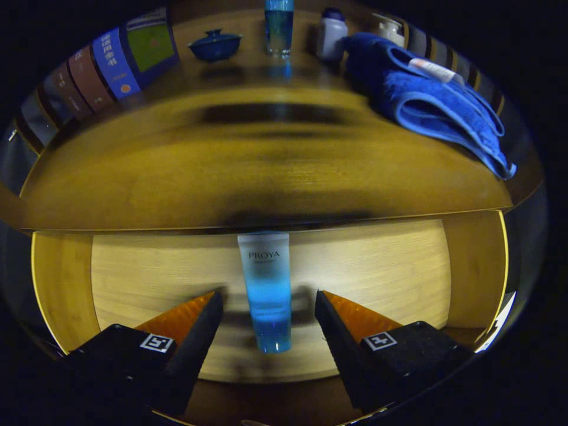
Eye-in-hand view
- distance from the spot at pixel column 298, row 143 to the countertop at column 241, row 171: 3 centimeters
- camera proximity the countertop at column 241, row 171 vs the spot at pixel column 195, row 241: the countertop at column 241, row 171
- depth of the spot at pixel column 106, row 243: 16 centimeters
